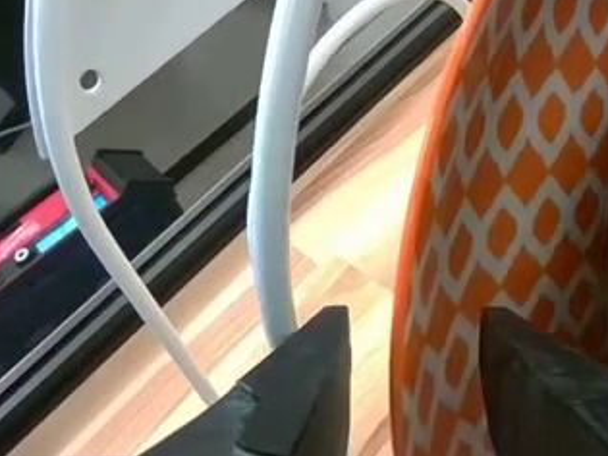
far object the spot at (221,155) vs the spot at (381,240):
The spot at (221,155)
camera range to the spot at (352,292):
29.9 cm
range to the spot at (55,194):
115.2 cm
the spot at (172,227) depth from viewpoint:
34.7 cm
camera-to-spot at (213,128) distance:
175.7 cm
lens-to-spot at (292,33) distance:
7.6 cm
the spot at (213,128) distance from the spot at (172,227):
144.7 cm
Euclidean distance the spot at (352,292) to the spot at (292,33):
23.1 cm
